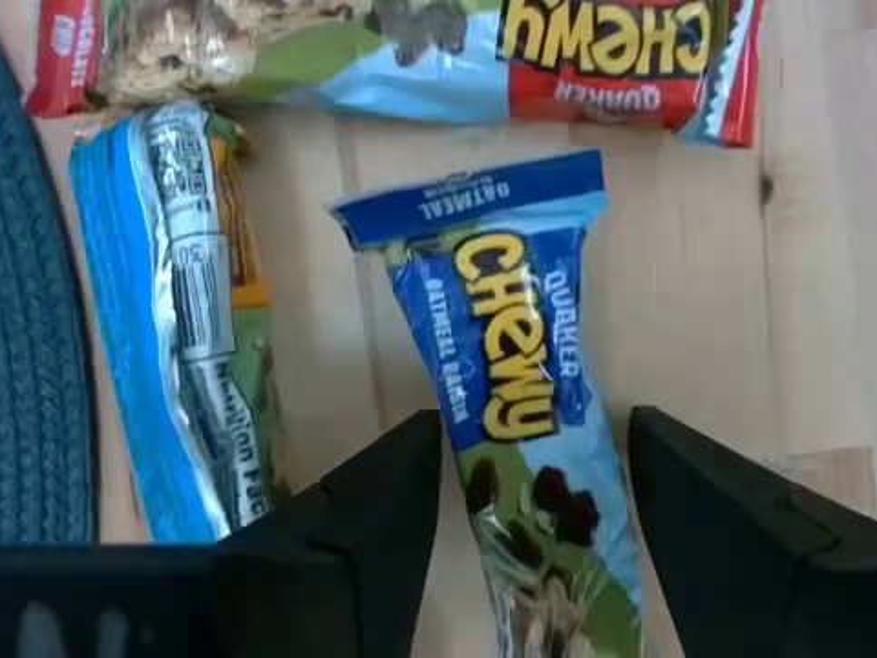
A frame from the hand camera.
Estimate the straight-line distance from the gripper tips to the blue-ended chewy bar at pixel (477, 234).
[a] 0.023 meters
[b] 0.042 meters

b

